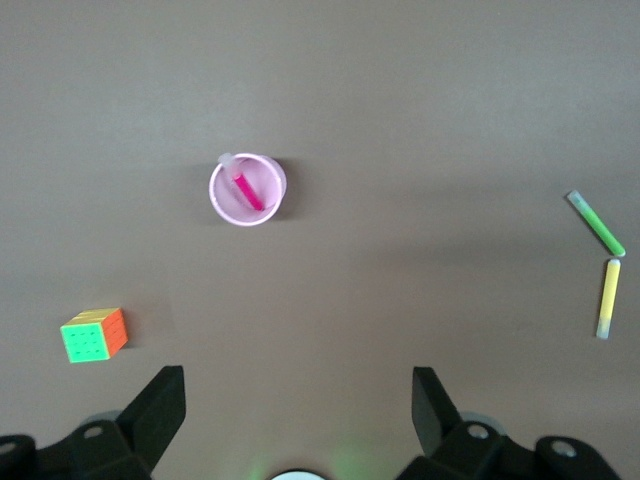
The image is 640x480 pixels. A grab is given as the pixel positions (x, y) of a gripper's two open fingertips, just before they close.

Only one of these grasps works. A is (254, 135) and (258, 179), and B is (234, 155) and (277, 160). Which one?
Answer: A

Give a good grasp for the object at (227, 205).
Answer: [[209, 173], [278, 160]]

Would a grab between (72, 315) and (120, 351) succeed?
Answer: Yes

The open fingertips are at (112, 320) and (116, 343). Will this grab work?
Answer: No

